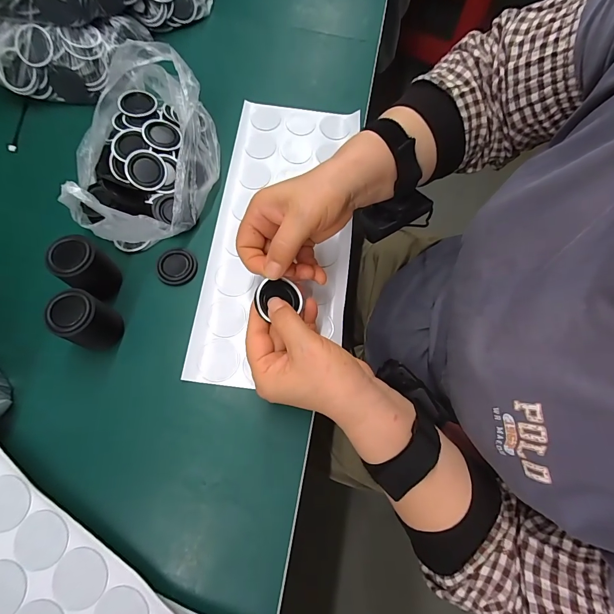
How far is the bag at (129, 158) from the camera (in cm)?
34.3
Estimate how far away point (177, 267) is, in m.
0.34
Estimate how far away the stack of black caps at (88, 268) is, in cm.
31.3
